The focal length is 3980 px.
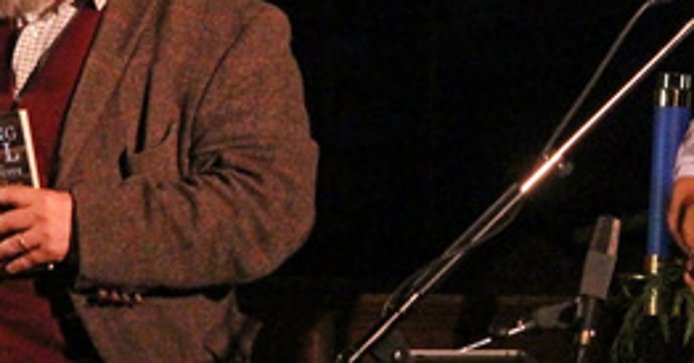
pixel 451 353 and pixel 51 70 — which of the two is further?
pixel 51 70

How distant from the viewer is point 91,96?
26.0ft

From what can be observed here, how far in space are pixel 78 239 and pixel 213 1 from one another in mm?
975

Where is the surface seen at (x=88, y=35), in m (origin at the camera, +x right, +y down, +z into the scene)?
(-0.53, -0.30, 8.21)

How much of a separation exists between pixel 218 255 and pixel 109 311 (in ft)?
0.78

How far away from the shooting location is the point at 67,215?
7.47 m

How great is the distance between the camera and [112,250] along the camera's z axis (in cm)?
753

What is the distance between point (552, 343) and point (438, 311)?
0.37m

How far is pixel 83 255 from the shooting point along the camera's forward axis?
749 centimetres

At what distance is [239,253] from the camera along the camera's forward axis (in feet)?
25.6

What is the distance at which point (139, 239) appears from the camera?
7582 mm

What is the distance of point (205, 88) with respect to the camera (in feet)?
26.5

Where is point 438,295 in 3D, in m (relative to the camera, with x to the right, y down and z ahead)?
(0.25, 0.31, 10.71)

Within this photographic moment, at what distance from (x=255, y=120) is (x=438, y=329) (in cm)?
273

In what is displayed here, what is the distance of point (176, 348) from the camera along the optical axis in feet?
25.6

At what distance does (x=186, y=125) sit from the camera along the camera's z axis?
26.5 feet

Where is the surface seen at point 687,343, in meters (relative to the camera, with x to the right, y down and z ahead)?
(0.72, 0.34, 8.48)

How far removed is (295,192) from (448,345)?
2750 mm

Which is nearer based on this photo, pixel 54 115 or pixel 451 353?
pixel 451 353

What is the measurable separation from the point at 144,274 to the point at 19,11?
0.86 meters
